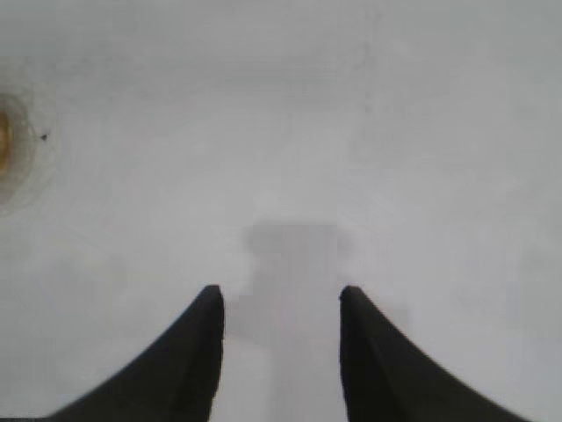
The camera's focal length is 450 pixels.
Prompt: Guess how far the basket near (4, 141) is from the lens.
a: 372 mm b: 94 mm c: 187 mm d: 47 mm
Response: a

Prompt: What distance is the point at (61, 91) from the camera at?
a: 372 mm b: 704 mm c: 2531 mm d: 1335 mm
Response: a

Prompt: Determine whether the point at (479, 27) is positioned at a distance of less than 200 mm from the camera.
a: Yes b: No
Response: b

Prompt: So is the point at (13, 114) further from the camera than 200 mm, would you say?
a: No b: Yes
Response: b

